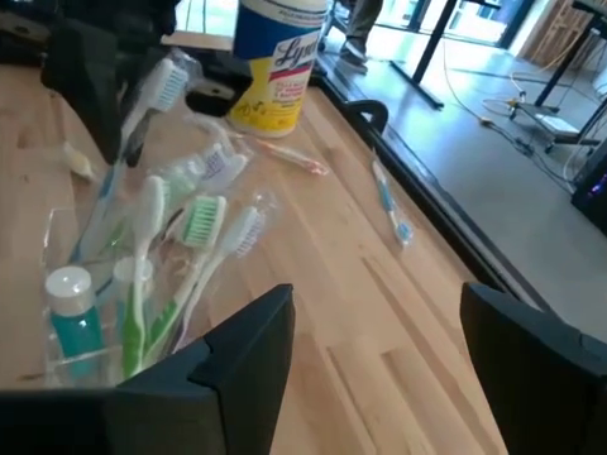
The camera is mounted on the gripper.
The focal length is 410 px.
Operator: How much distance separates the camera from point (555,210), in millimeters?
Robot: 2516 millimeters
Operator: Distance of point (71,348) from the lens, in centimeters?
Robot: 25.7 centimeters
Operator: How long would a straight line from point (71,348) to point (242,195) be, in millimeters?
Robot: 265 millimeters
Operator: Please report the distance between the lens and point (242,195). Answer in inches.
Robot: 19.2 inches
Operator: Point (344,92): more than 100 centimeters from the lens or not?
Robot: no
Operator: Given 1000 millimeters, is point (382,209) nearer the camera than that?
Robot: yes
